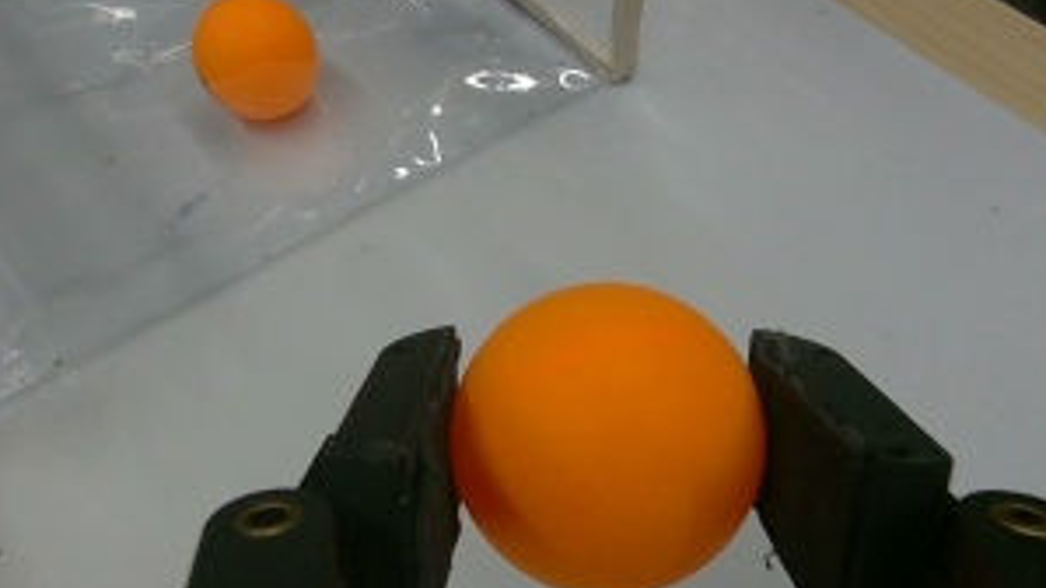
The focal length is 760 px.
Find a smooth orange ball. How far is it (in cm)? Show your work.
Position in the image: (257, 54)
Opposite edges: (194, 56), (316, 56)
Size in the image = 316 - 194 = 122 px
Real size: about 3.8 cm
Distance = focal length * real size / size in the image = 760 * 3.8 / 122 = 23.7 cm
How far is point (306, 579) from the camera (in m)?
0.054
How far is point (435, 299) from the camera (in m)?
0.230
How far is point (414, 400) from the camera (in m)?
0.073
